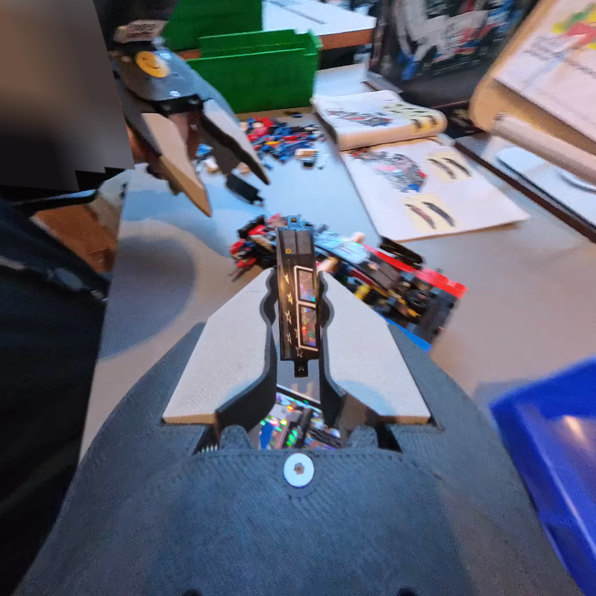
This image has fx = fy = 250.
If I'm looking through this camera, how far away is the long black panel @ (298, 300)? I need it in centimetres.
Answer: 14.4
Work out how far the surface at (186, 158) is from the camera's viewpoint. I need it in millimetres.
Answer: 238
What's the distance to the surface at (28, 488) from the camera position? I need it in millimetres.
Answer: 195
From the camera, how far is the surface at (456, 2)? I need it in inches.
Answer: 17.5
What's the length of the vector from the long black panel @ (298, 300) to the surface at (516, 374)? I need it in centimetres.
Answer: 21.8
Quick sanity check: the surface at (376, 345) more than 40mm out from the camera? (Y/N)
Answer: Y.
